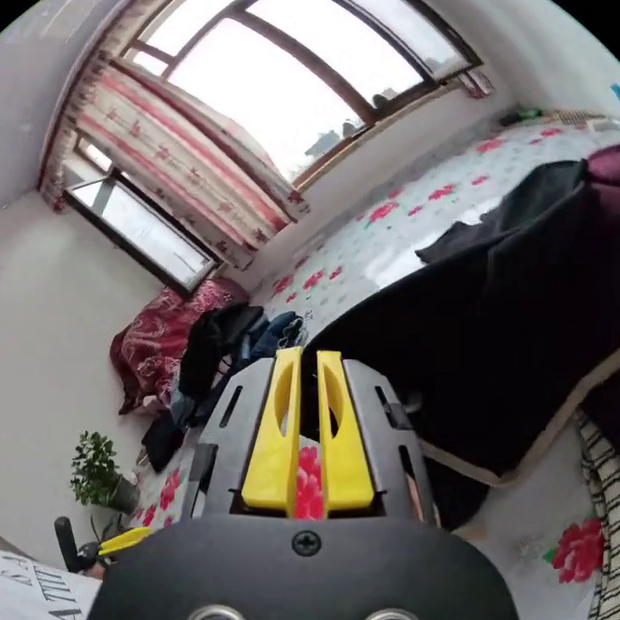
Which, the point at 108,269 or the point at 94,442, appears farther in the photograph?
the point at 108,269

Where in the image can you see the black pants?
[504, 304]

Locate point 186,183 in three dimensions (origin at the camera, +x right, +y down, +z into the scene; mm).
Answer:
(-832, -913, 1471)

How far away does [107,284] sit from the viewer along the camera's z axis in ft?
5.21

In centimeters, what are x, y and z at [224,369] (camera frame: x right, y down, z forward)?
(-24.8, 16.7, 65.8)

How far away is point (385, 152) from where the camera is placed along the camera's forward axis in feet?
4.41

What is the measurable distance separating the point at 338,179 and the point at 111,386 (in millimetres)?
2045

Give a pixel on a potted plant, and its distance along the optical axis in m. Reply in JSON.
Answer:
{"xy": [98, 469], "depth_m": 0.699}

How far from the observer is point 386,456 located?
0.06 metres

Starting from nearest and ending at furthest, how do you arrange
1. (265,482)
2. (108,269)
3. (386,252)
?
1. (265,482)
2. (386,252)
3. (108,269)

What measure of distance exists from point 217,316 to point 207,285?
4.151ft

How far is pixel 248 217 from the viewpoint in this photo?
1.60 meters

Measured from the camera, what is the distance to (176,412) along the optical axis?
0.86 meters

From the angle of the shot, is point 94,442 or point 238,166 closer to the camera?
point 94,442

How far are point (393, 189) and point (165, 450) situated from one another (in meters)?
1.87

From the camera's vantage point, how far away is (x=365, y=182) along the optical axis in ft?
4.83

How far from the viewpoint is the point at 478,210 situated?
0.62m

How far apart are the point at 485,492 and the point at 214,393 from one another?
74.2 cm

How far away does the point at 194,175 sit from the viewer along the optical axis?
56.71 inches
